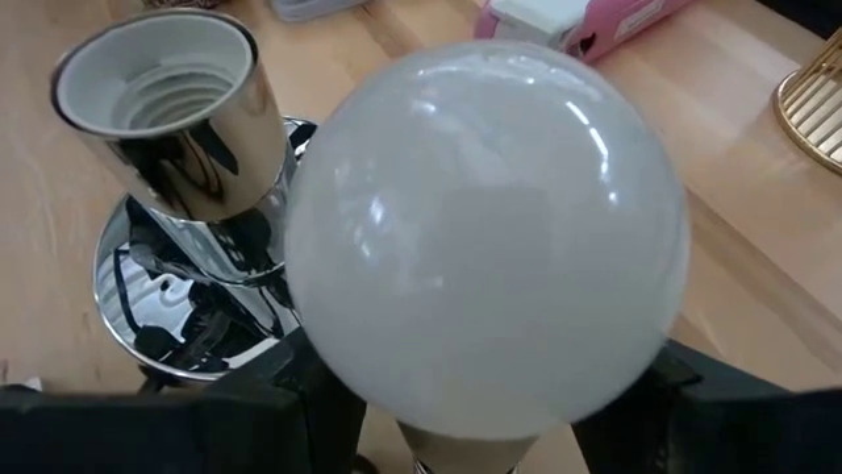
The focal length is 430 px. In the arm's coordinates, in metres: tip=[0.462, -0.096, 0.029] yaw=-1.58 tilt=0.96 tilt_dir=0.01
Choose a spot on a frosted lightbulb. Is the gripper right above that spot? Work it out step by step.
Frosted lightbulb: pixel (487, 237)
Spot straight below the gripper: (462, 307)
Error right in the picture ≈ -0.001 m
Error up in the picture ≈ -0.016 m, ignoring height (the point only appears above the landing spot because of the viewpoint)
Picture right, in the arm's axes = (cos(yaw), sin(yaw)) = (cos(-1.58), sin(-1.58)) = (-0.009, -1.000)
Picture up, in the arm's axes = (-sin(yaw), cos(yaw)) = (1.000, -0.009)
Move = error right · picture right + error up · picture up = -0.001 · (-0.009, -1.000) + (-0.016) · (1.000, -0.009) = (-0.016, 0.001) m
Target = tip + move = (0.462, -0.096) + (-0.016, 0.001) = (0.446, -0.095) m
Distance to move = √((-0.016)² + 0.001²) = 0.016 m
Lined up (within 0.02 m)? 0.016 < 0.02, so yes
